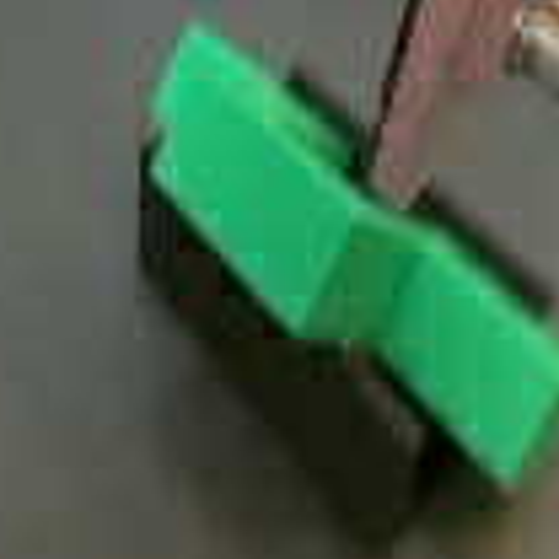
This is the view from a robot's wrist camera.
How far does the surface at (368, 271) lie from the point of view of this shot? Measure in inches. The depth is 9.8in.
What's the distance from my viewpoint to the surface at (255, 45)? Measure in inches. The camera is 16.2in from the surface at (255, 45).
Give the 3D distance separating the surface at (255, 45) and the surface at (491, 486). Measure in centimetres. They're about 19.3cm apart.
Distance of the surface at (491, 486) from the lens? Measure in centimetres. Estimated at 30.3cm.
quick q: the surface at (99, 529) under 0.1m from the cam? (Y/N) N
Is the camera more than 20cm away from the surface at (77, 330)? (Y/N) Y
